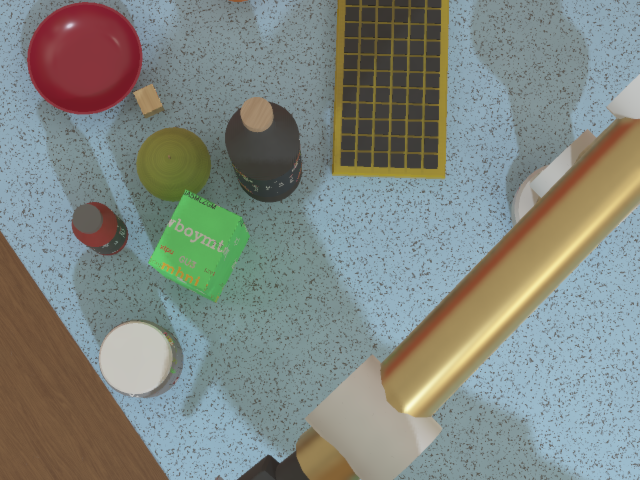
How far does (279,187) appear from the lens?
144.6cm

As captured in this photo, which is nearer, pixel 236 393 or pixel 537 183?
pixel 537 183

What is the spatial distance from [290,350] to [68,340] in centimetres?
102.2

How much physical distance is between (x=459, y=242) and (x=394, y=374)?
0.40 metres

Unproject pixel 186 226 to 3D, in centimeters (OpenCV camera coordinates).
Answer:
(-13.7, -1.4, 137.0)

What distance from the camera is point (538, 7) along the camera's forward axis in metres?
1.56

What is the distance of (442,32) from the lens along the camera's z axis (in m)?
1.54

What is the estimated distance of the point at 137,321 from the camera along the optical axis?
1415 millimetres

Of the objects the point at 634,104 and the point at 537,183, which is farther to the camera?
the point at 537,183

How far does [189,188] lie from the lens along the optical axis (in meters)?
1.48

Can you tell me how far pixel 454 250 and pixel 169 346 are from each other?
34.9 centimetres

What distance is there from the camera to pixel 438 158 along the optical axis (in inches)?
60.04

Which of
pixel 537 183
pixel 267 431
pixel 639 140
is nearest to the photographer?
pixel 639 140

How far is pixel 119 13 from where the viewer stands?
1533 millimetres

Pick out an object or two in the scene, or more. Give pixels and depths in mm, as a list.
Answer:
- jar [140,359]: 1408 mm
- block [148,101]: 1527 mm

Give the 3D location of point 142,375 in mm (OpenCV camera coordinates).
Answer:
(-187, 143, 1406)

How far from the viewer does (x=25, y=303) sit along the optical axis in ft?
8.03

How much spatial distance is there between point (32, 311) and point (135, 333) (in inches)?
42.76
